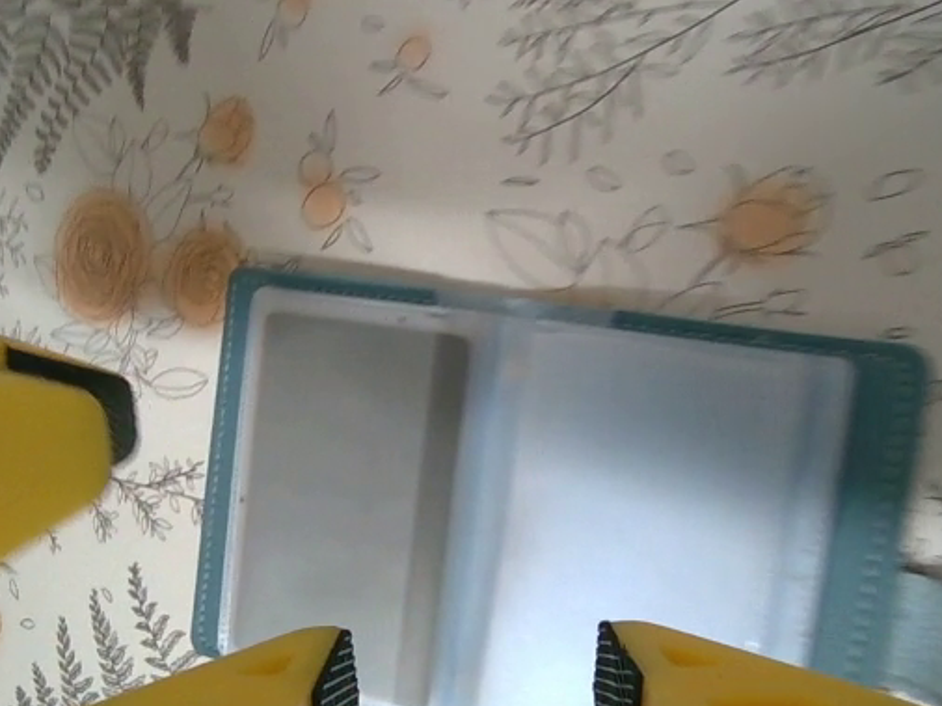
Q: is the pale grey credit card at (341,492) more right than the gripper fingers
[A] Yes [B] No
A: B
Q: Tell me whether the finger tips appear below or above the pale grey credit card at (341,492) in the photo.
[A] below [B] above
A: A
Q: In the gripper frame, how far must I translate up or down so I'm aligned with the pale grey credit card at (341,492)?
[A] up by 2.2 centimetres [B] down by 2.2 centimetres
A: B
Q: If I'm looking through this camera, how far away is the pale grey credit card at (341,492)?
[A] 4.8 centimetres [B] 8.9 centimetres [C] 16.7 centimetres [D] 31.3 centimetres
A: C
